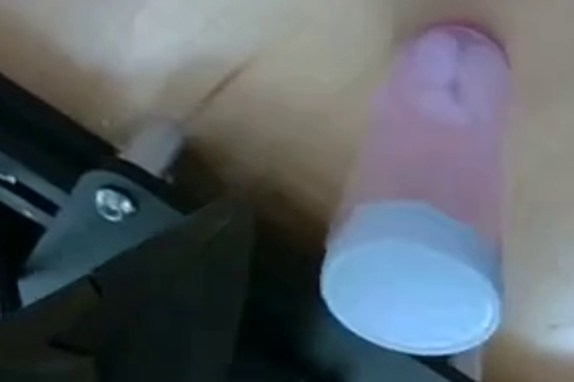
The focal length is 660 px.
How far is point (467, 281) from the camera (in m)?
0.092
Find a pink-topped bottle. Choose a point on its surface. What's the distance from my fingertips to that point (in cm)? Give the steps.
Where the fingertips would meet: at (429, 232), depth ≈ 11.0 cm
Pink-topped bottle: at (414, 244), depth ≈ 9.2 cm
Forward = object depth - fingertip depth = 9.2 - 11.0 = -1.8 cm
Right of the fingertips ≈ -0.4 cm
Down from the fingertips ≈ -0.1 cm
Distance = sqrt(forward^2 + right^2 + down^2) = sqrt((-1.8)^2 + (-0.4)^2 + (-0.1)^2) = 1.8 cm
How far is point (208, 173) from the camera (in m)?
0.187
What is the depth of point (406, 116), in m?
0.116
